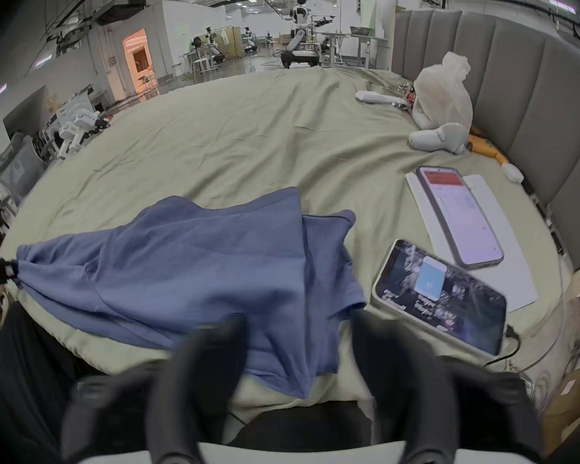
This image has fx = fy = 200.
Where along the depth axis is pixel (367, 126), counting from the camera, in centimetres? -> 33.7 cm
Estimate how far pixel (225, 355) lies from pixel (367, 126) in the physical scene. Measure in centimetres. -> 40.3 cm
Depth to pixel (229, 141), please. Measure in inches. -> 13.0 in
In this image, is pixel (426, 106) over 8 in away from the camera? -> yes
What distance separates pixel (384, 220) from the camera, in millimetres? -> 205 mm
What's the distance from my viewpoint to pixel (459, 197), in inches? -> 8.3 in
